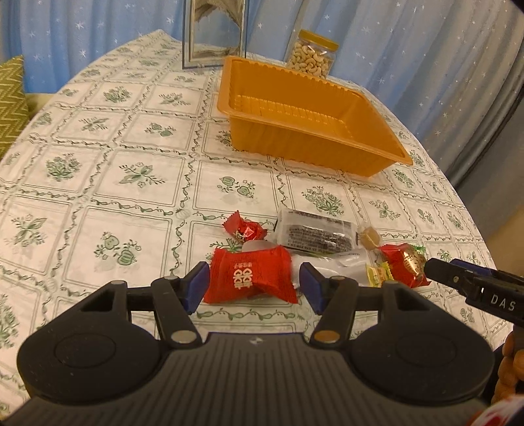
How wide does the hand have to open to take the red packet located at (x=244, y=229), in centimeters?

1.8

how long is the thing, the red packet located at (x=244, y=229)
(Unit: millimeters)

31

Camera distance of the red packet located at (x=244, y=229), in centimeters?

19.6

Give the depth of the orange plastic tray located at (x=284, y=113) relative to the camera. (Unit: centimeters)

39.1

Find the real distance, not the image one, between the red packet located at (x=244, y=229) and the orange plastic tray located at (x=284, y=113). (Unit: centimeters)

27.0

